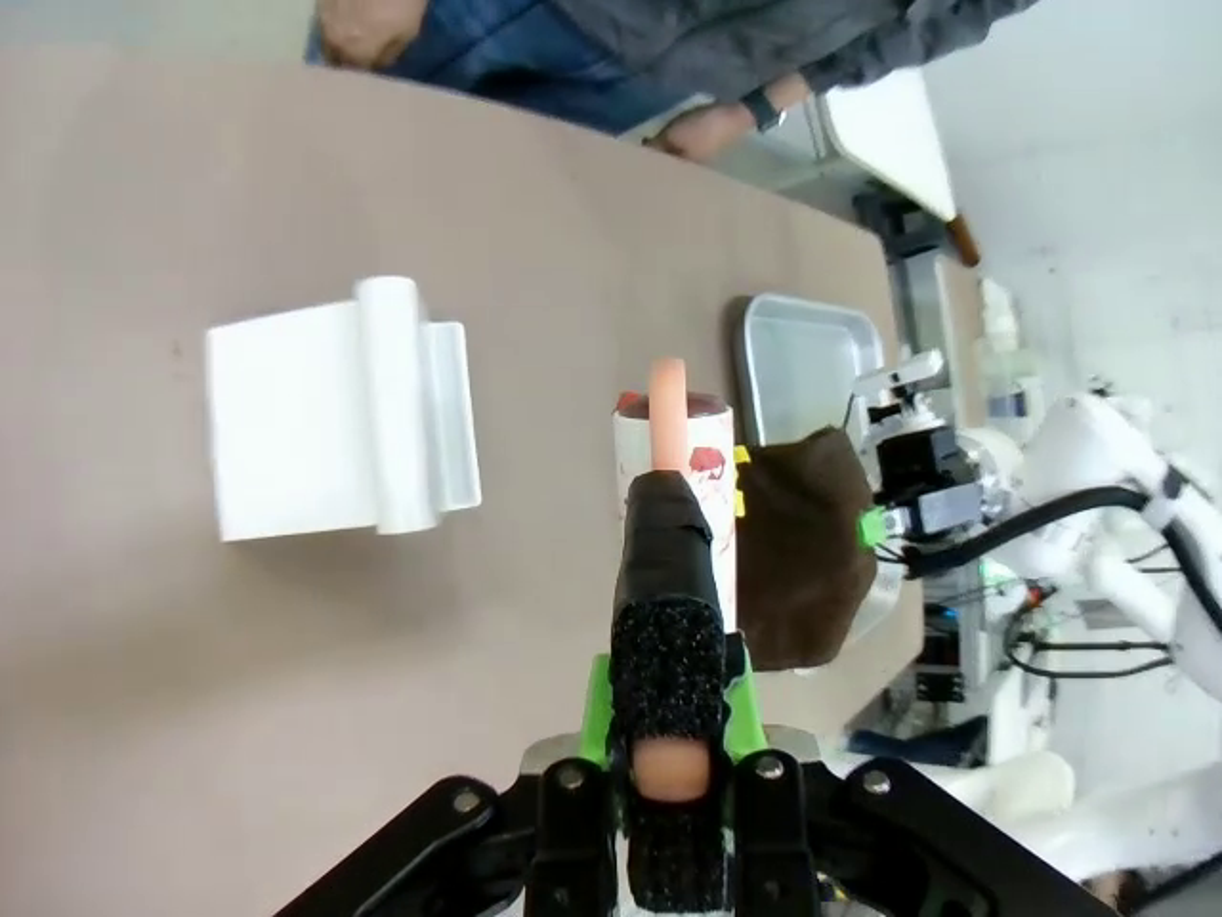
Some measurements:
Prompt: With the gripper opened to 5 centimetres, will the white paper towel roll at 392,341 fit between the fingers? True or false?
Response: true

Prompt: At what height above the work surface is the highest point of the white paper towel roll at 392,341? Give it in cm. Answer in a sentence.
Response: It reaches 9.0 centimetres.

